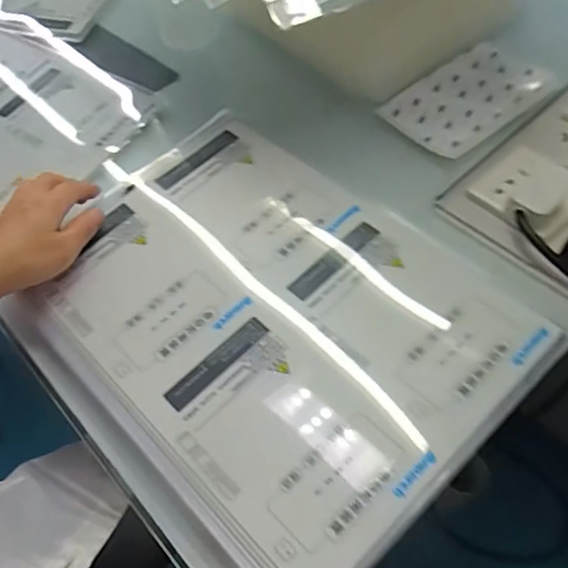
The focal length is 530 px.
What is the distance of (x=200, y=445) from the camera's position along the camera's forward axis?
1.227 feet

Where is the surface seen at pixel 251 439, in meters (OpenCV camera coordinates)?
(-0.024, 0.113, 0.379)

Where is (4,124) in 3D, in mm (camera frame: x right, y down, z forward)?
(-353, -201, 649)

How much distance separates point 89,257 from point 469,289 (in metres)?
0.335

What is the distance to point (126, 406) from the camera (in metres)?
0.398

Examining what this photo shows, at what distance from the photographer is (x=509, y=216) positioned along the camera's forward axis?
1.713ft

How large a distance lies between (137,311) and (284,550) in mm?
221

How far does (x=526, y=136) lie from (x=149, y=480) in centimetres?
49.6

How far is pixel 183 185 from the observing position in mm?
525

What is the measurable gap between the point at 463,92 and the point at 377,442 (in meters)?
0.420

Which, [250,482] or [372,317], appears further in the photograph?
[372,317]

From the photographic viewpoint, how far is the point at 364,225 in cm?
48.2

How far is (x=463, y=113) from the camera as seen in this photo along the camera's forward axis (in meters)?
0.597

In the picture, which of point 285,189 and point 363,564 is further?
point 285,189

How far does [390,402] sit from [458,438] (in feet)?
0.165

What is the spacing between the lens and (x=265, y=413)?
1.278 feet

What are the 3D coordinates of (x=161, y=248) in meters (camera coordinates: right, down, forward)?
(-0.113, -0.032, 0.479)

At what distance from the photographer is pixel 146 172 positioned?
0.539 metres

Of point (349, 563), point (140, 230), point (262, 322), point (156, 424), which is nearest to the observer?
point (349, 563)

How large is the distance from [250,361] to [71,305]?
0.553 feet

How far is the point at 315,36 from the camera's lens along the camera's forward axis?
18.66 inches

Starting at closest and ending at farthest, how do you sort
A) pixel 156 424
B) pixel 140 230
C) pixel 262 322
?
1. pixel 156 424
2. pixel 262 322
3. pixel 140 230

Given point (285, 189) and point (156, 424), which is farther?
point (285, 189)
